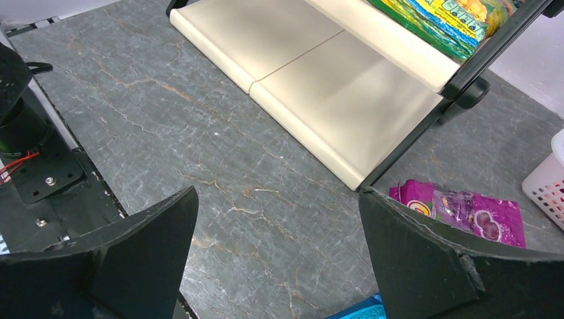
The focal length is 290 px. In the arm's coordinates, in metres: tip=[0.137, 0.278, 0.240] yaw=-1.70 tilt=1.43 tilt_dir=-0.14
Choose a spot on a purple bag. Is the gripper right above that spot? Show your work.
Purple bag: pixel (486, 216)
Where the gripper would land: (258, 272)
Gap right in the image ≈ 0.279 m
Gap up in the image ≈ 0.062 m
Image right, in the arm's axes = (cos(yaw), sin(yaw)) = (cos(-1.70), sin(-1.70)) = (-0.129, -0.992)
Image up, in the arm's axes = (-sin(yaw), cos(yaw)) = (0.992, -0.129)
Move = gap right * image right + gap up * image up = 0.279 * (-0.129, -0.992) + 0.062 * (0.992, -0.129) = (0.026, -0.285) m
Goal = tip + move = (0.137, 0.278) + (0.026, -0.285) = (0.163, -0.007) m
Distance to move = sqrt(0.026^2 + (-0.285)^2) = 0.286 m
Lined up (within 0.02 m)? 0.286 >= 0.02, so no
